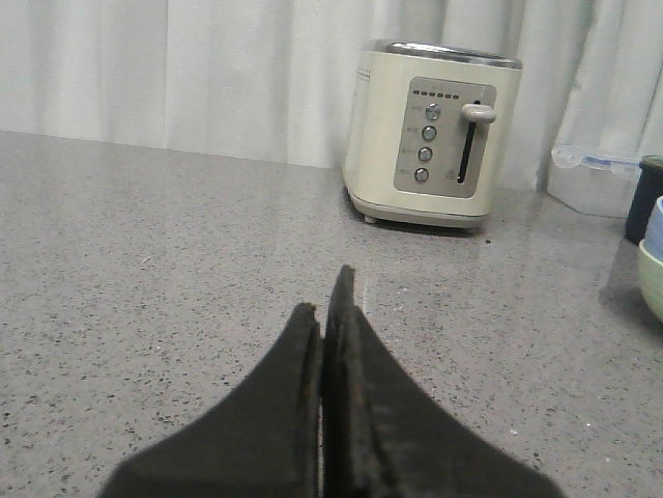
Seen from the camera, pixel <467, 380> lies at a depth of 289 mm.
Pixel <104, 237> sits 423 mm from the camera.
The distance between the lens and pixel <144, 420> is 230 mm.
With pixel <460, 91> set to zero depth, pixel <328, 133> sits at 285 mm.
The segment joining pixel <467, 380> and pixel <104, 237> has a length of 308 mm.
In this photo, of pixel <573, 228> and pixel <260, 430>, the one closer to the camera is pixel <260, 430>.
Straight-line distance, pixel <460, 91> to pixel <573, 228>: 255 mm.
